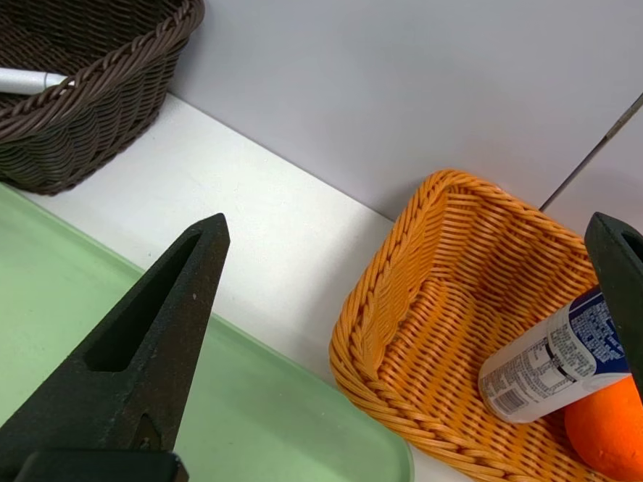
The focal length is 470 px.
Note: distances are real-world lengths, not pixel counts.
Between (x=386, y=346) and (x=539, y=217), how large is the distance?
5.75 inches

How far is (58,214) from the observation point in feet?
1.138

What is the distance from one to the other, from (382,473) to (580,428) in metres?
0.131

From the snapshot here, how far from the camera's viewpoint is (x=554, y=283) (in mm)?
343

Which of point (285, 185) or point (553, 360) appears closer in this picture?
point (553, 360)

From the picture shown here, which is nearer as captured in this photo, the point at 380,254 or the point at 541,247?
the point at 380,254

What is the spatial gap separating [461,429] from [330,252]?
16.5 cm

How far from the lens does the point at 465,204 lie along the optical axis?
34.1 cm

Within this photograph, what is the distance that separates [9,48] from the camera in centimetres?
41.9

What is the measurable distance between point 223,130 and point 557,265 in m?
0.308

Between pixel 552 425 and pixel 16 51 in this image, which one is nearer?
pixel 552 425

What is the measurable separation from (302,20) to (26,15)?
26.1 centimetres

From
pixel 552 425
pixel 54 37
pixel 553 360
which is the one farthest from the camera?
pixel 54 37

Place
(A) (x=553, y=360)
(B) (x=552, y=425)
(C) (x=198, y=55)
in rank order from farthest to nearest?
1. (C) (x=198, y=55)
2. (B) (x=552, y=425)
3. (A) (x=553, y=360)

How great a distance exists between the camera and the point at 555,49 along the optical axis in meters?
0.260

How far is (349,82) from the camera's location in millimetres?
346

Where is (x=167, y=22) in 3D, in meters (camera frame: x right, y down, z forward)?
(-0.103, -0.148, 0.330)

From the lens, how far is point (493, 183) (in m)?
0.339

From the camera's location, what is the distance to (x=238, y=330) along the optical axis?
31.1cm

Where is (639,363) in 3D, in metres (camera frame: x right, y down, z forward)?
(0.061, 0.023, 0.083)

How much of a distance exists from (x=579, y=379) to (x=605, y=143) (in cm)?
14.7

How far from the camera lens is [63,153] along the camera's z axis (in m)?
0.314

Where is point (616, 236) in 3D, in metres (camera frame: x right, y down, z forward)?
(0.063, -0.001, 0.095)
